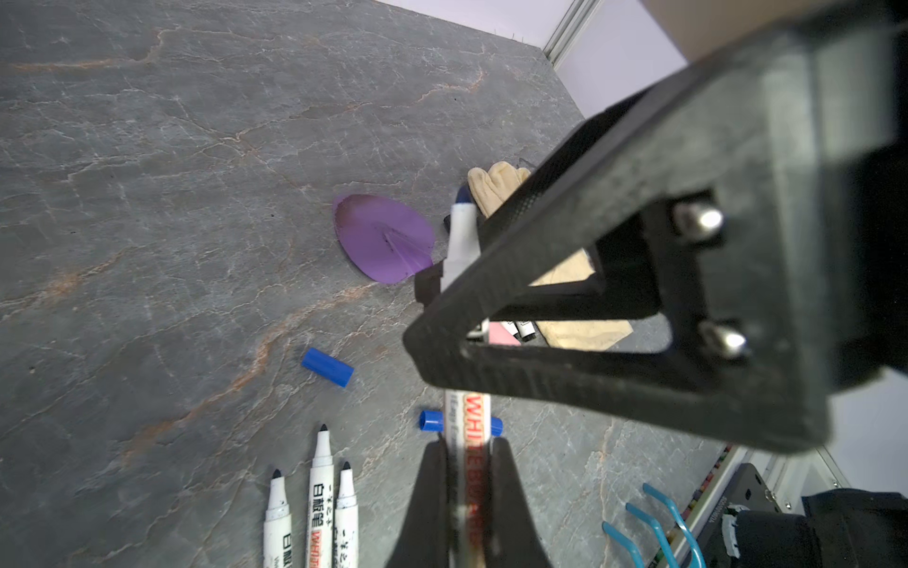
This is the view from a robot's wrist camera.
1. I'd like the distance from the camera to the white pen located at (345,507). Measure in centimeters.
19.3 cm
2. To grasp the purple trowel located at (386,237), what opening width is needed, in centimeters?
8.4 cm
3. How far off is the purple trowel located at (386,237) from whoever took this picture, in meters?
0.271 m
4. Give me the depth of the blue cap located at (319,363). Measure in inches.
8.7 in
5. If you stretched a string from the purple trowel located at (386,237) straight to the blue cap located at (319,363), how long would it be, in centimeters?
10.7 cm
